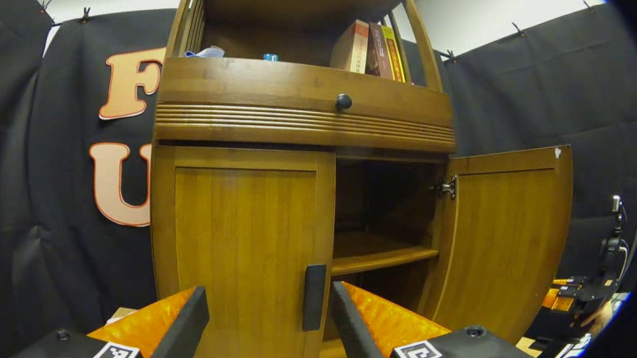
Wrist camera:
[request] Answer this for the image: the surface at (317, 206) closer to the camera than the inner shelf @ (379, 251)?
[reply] yes
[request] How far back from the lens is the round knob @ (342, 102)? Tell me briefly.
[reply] Estimated at 407 mm.
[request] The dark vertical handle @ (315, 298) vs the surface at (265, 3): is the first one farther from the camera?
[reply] no
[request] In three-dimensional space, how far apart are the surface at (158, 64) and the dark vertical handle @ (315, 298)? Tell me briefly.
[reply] That's roughly 995 mm.
